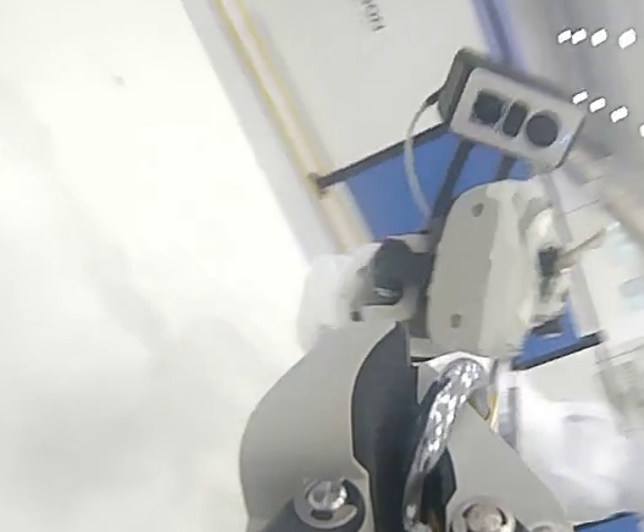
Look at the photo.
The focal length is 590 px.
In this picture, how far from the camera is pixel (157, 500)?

~336 mm

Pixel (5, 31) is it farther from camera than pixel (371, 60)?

no

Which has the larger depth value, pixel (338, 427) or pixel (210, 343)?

pixel (210, 343)

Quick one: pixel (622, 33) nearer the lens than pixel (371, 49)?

no

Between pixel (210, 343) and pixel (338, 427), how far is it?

~380 mm

